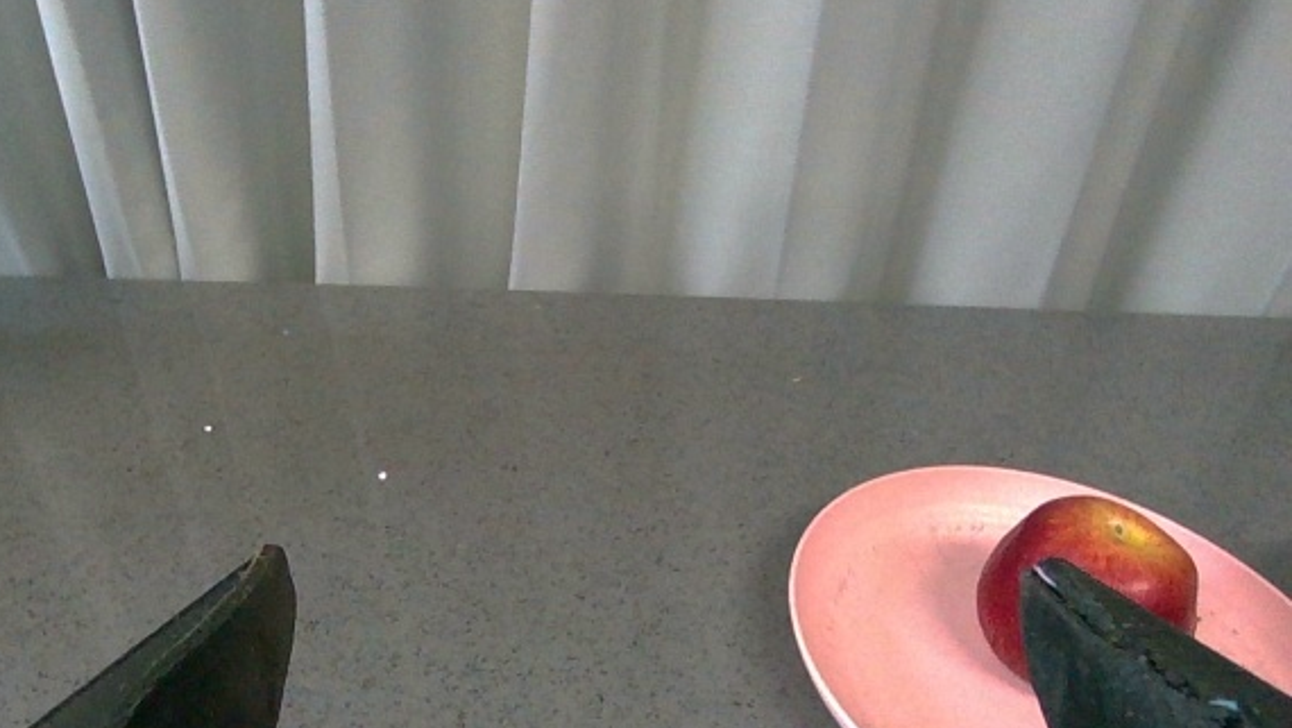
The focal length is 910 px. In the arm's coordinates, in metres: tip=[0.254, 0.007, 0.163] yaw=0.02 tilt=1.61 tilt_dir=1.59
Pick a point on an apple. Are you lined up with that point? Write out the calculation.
Apple: at (1102, 538)
Where the gripper would land if lowered vertically: below the picture
Error right in the picture: about 0.209 m
Error up in the picture: about 0.206 m
Picture right, in the arm's axes = (cos(yaw), sin(yaw)) = (cos(0.02), sin(0.02)) = (1.000, 0.020)
Picture up, in the arm's axes = (-sin(yaw), cos(yaw)) = (-0.020, 1.000)
Move = error right * picture right + error up * picture up = 0.209 * (1.000, 0.020) + 0.206 * (-0.020, 1.000) = (0.205, 0.210) m
New position = tip + move = (0.254, 0.007) + (0.205, 0.210) = (0.459, 0.217) m
Length of the move = sqrt(0.205^2 + 0.210^2) = 0.293 m
Lined up (within 0.02 m)? 0.293 >= 0.02, so no
